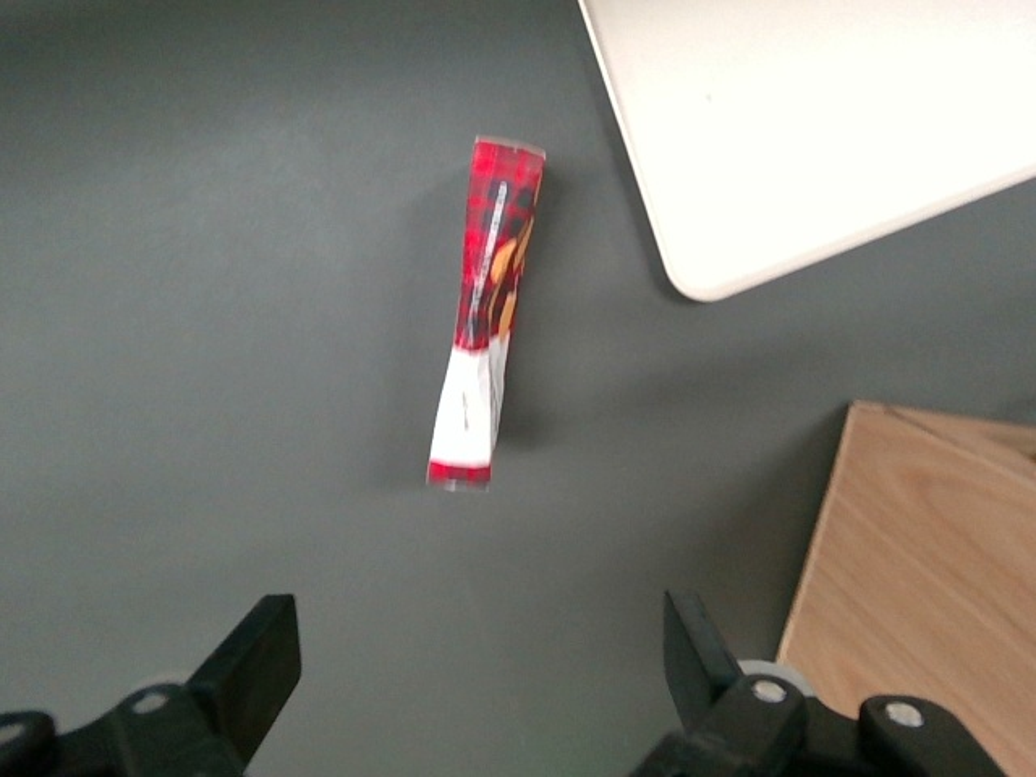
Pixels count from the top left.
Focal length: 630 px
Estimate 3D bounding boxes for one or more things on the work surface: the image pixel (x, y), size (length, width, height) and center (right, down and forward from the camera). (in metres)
- red plaid snack packet: [505, 175]; [0.205, 0.040, 0.112]; [-0.023, -0.050, 0.420] m

